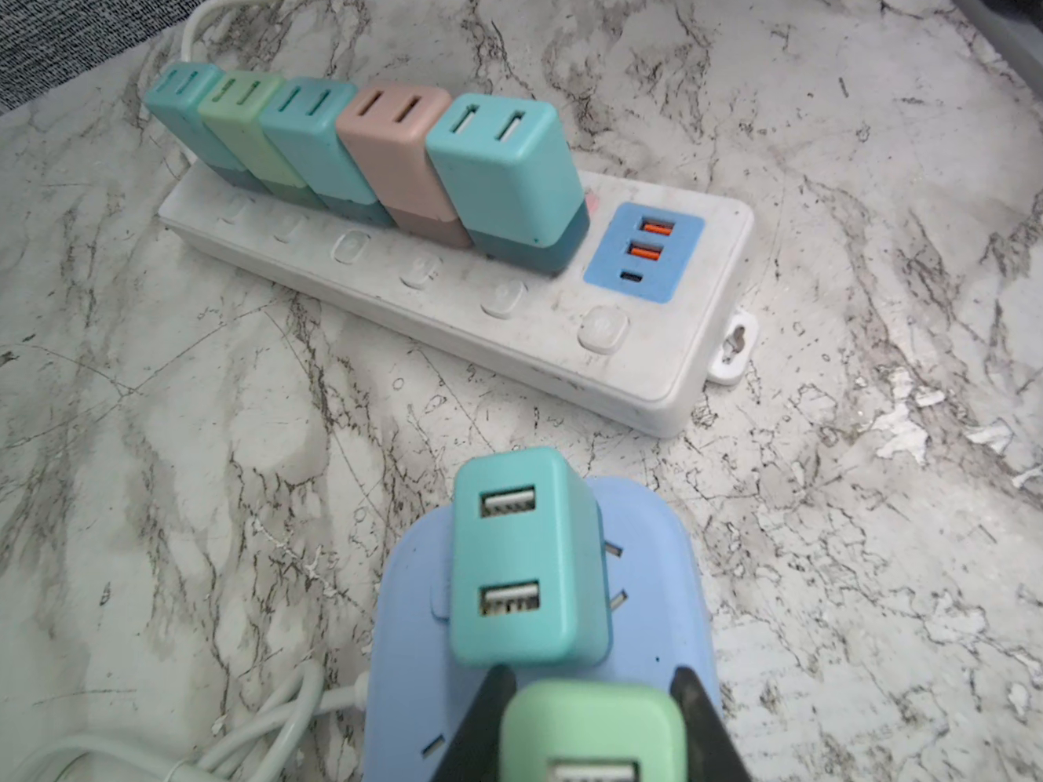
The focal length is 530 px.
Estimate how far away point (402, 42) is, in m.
0.32
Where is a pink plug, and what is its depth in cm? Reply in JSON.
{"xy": [394, 135], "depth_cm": 16.5}
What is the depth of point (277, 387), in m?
0.24
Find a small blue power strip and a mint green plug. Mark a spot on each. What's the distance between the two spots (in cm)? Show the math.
Small blue power strip: at (665, 567), depth ≈ 11.6 cm
Mint green plug: at (586, 778), depth ≈ 6.6 cm
Offset across the image ≈ 2.0 cm
Depth offset = 11.6 − 6.6 = 5.0 cm
Distance = √(offset across the image² + depth offset²) = √(2.0² + 5.0²) = 5.4 cm
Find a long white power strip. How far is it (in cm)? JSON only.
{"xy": [545, 321], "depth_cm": 17.9}
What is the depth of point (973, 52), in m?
0.21
